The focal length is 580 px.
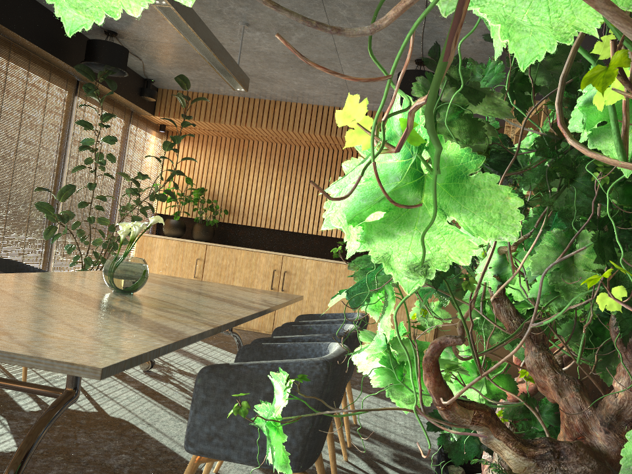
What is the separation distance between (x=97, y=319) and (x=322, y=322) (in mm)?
1918

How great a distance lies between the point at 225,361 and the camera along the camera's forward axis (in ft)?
21.6

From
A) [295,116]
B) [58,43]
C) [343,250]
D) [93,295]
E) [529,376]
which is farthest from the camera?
[343,250]

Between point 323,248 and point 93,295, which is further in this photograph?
point 323,248

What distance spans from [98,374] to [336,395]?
117 cm

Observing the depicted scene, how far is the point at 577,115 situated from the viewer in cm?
42

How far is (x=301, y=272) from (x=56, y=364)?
7.17 meters

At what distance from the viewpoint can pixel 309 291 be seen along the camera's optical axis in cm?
897

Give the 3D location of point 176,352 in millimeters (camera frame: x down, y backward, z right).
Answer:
(1330, -6727, -1609)

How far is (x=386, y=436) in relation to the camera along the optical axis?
182 inches

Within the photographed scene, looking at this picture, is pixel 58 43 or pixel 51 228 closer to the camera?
pixel 58 43

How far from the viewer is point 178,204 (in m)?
9.67

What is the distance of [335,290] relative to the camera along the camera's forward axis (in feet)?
29.3

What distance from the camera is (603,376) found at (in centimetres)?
107

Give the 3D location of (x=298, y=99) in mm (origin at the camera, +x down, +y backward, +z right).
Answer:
(-1972, -8361, -249)

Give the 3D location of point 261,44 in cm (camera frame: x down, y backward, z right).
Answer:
(-207, -628, -59)

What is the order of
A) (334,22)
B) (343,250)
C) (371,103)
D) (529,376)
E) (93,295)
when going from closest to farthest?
(529,376) < (93,295) < (334,22) < (371,103) < (343,250)

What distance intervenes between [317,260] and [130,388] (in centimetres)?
442

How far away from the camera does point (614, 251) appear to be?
61cm

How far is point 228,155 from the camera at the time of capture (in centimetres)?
989

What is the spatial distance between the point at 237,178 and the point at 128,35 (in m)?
3.55

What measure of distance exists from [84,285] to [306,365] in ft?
7.17

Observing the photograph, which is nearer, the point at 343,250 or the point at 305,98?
the point at 305,98
